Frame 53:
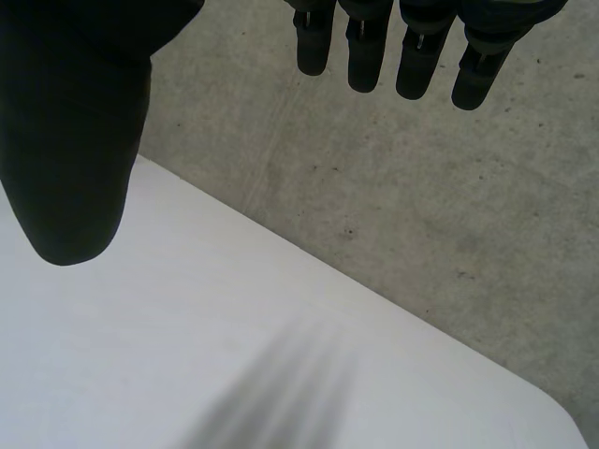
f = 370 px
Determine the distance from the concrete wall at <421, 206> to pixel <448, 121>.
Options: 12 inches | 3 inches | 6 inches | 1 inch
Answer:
6 inches
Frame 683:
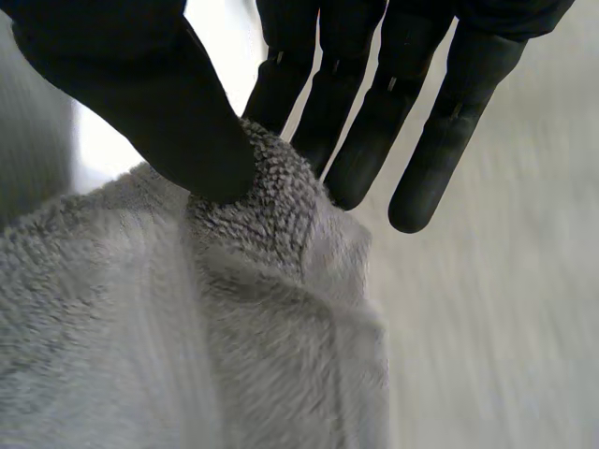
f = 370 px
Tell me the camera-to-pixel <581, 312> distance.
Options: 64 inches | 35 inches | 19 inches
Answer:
19 inches
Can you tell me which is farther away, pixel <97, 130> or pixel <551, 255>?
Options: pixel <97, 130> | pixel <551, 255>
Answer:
pixel <551, 255>
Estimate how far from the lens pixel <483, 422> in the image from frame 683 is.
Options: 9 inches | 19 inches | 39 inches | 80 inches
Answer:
19 inches
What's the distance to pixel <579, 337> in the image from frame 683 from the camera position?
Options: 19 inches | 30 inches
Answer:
19 inches
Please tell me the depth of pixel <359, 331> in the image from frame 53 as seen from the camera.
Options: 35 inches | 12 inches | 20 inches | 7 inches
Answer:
20 inches
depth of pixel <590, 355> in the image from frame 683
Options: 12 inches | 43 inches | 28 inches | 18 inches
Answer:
18 inches
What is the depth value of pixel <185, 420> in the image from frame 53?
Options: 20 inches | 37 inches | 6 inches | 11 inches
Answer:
11 inches
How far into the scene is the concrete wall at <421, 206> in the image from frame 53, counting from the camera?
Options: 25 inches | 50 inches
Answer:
25 inches
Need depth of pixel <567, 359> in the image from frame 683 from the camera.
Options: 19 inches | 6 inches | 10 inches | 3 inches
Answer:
19 inches
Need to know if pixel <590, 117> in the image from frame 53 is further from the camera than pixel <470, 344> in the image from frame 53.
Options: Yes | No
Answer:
No
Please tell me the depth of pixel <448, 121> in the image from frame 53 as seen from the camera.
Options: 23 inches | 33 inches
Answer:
23 inches
